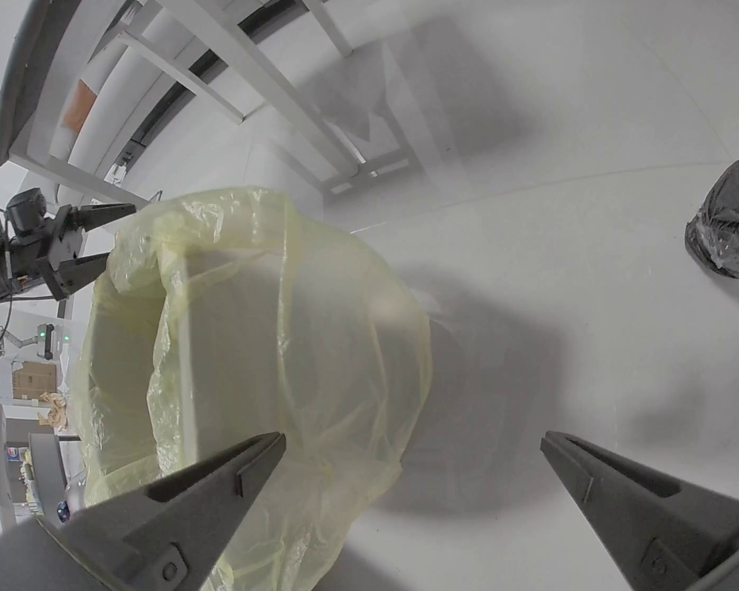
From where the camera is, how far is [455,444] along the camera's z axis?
0.819 ft

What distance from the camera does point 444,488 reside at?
0.800ft

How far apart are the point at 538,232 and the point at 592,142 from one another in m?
0.14

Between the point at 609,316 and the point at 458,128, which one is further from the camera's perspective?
the point at 458,128

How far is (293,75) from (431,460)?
0.85 meters

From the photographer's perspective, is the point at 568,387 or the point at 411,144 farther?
the point at 411,144

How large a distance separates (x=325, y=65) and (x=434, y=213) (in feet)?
1.71

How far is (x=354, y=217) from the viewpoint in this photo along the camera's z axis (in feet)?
1.22

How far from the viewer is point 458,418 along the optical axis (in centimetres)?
25.4

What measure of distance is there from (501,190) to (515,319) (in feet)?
0.49

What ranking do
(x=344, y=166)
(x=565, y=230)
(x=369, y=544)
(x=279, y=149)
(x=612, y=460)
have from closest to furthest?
(x=612, y=460)
(x=565, y=230)
(x=369, y=544)
(x=344, y=166)
(x=279, y=149)

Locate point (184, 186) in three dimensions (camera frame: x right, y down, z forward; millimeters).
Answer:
(-563, -323, 726)

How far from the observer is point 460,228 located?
29.4 cm

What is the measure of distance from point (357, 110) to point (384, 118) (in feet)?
0.23

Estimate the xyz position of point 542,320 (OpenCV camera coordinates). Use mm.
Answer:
(168, 24, 233)

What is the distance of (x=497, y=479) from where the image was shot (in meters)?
0.22

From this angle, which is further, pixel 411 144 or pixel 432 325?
pixel 411 144

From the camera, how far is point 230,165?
599mm

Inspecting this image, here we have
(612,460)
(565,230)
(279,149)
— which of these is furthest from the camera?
(279,149)

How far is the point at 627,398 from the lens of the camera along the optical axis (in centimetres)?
17.7

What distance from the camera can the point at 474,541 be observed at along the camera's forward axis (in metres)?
0.21

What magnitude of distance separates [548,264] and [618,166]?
15.5cm

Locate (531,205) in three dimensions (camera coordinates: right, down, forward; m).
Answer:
(0.174, -0.101, 0.259)
